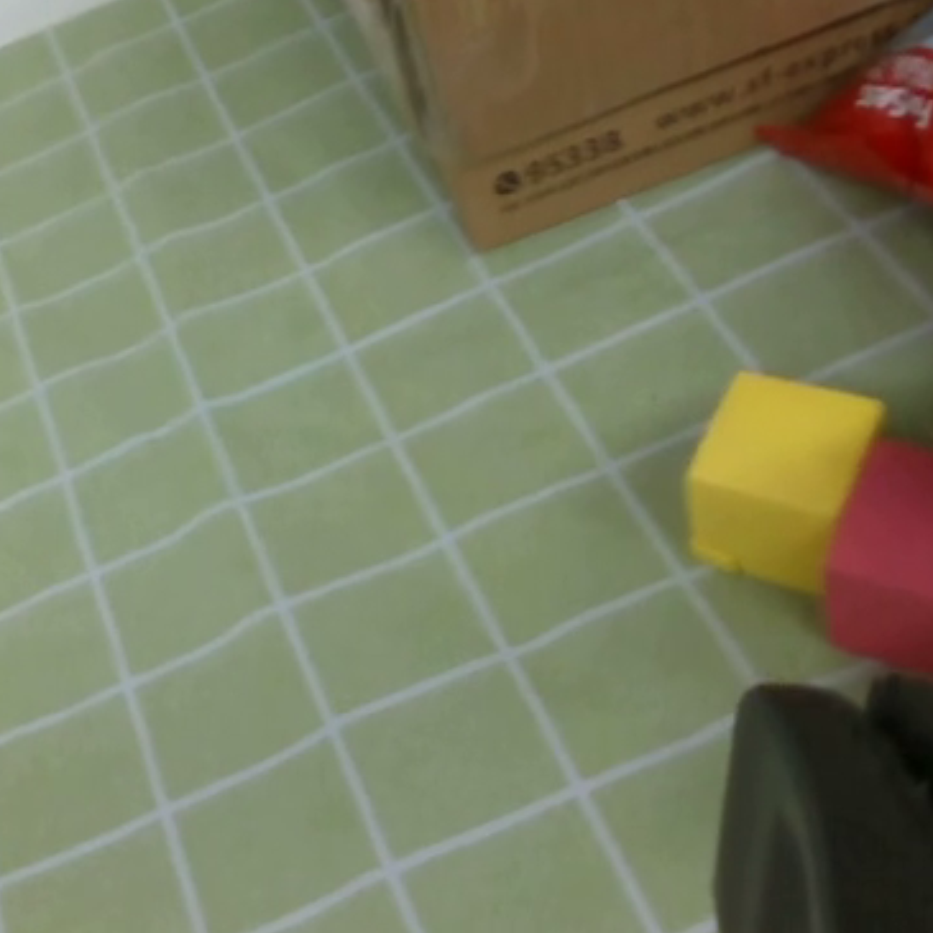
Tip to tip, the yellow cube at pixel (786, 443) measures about 4.9 centimeters.
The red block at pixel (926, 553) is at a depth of 33.8 centimeters.
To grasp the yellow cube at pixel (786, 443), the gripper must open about 3.5 centimeters.
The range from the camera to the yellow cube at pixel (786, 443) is 36.8 centimeters.
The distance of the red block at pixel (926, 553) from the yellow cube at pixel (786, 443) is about 4.3 centimeters.
